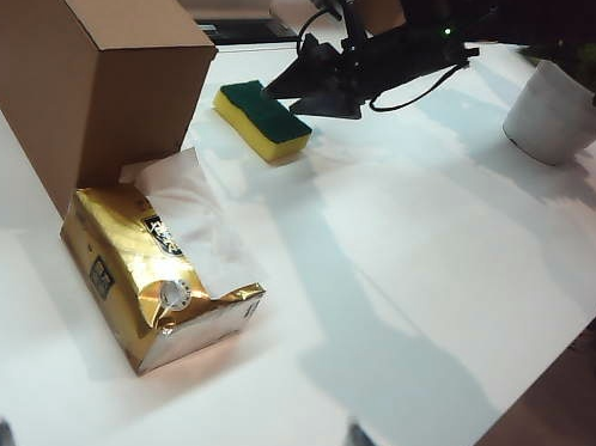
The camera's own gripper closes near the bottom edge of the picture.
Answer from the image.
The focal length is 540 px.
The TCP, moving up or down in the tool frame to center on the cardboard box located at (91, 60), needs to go 0.5 centimetres up.
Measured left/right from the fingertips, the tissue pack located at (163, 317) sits 3.7 centimetres to the left.
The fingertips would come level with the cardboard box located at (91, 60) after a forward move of 28.4 centimetres.
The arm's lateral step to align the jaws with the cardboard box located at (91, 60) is 8.1 centimetres to the left.
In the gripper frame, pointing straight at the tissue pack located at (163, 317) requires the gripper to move down.
